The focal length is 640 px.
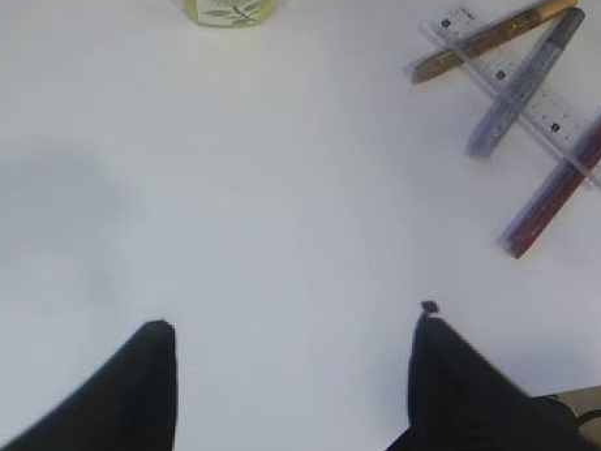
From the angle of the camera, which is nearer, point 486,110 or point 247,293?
point 247,293

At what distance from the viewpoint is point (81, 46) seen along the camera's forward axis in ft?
1.34

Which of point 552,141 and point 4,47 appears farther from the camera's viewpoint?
point 552,141

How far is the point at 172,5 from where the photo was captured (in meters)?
0.42

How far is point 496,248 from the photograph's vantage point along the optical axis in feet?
1.41

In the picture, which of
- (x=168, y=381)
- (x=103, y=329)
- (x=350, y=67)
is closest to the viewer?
(x=168, y=381)

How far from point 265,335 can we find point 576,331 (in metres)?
0.20

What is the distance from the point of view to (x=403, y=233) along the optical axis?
1.389 ft

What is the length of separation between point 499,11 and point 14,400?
404 millimetres

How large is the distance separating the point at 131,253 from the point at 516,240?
0.25m

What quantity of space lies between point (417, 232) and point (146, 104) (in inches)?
7.70

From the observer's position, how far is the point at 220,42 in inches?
16.58

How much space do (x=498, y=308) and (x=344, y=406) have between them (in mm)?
119

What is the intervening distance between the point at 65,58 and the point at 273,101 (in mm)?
136

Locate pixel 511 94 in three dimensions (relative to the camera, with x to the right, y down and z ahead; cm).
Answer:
(14.3, -8.9, 43.9)

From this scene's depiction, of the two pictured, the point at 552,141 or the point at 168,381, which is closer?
the point at 168,381

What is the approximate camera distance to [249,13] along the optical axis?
1.318 ft

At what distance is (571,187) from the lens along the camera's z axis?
43.4cm

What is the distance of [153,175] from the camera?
406 mm

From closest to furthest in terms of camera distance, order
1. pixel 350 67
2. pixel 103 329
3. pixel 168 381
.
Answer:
1. pixel 168 381
2. pixel 103 329
3. pixel 350 67

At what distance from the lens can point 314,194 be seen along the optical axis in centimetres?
41.8

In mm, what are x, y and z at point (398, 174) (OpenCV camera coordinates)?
(65, -34, 427)

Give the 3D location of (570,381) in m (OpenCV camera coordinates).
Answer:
(0.174, 0.100, 0.428)
